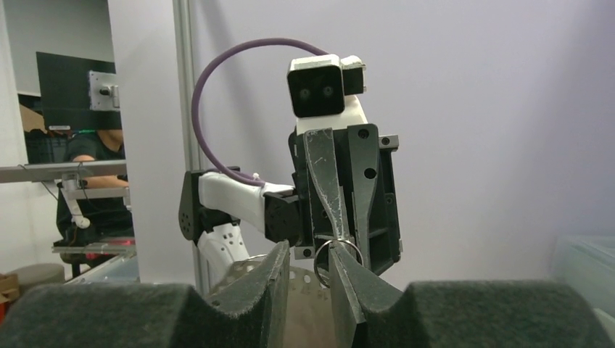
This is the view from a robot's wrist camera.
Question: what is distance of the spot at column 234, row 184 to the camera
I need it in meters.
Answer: 0.448 m

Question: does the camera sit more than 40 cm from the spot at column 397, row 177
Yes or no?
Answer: Yes

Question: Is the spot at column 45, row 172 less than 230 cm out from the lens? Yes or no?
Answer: Yes

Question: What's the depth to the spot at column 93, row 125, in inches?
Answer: 41.2 in

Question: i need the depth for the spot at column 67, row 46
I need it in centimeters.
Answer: 318.5 cm

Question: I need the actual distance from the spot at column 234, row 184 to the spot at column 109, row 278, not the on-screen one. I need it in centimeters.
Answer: 96.8 cm

